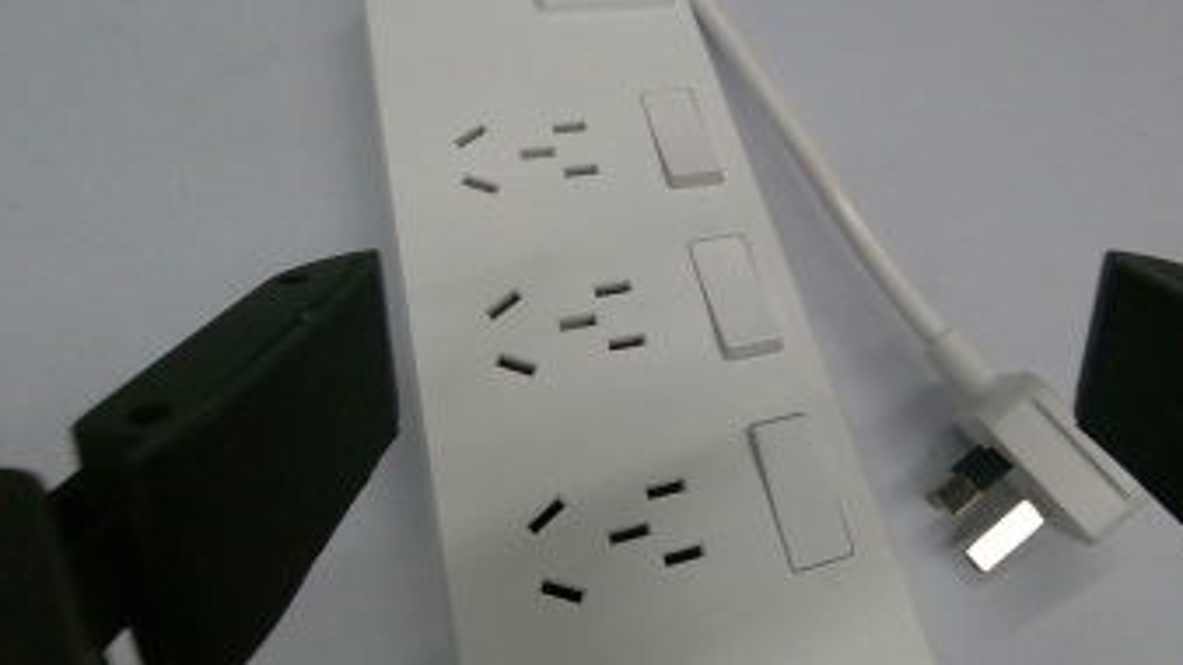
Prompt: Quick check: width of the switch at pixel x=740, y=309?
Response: 1.3 cm

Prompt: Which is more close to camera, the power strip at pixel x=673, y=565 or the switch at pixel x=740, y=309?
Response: the power strip

